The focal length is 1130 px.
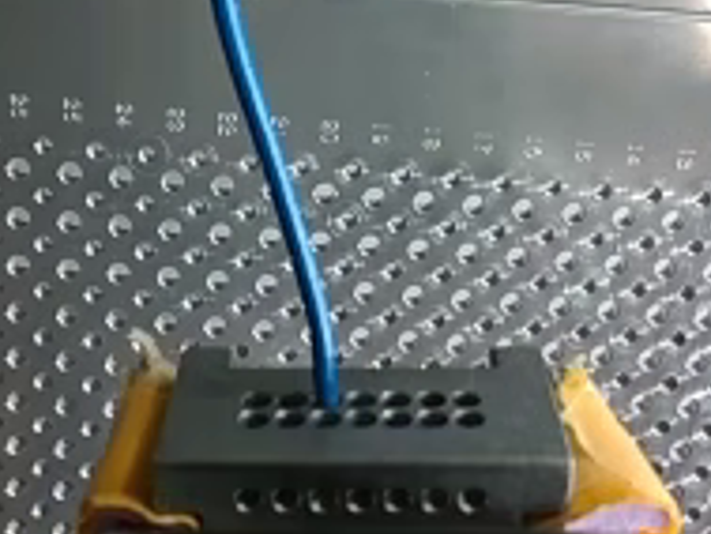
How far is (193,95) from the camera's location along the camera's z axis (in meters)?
0.432

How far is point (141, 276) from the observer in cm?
45.5

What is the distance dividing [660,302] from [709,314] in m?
0.022

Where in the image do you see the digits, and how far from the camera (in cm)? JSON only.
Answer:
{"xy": [16, 107], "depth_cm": 43.2}

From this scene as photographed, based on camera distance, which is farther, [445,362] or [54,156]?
[445,362]

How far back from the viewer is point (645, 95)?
1.431 feet

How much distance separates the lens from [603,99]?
43.6 centimetres

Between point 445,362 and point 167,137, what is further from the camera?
point 445,362

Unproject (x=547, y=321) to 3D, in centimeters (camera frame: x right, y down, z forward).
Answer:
(7.9, 2.2, 46.5)

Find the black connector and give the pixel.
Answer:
(363, 419)

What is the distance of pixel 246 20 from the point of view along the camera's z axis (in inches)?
16.66

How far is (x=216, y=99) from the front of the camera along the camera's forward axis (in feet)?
1.420

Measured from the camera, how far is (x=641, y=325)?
1.532 ft

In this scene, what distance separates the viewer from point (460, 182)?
0.446m

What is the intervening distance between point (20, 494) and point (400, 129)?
226mm

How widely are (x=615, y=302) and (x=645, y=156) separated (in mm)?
62

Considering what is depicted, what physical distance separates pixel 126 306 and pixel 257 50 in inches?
4.61

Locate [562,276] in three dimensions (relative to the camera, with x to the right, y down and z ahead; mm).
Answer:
(84, 4, 459)

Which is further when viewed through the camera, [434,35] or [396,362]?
[396,362]
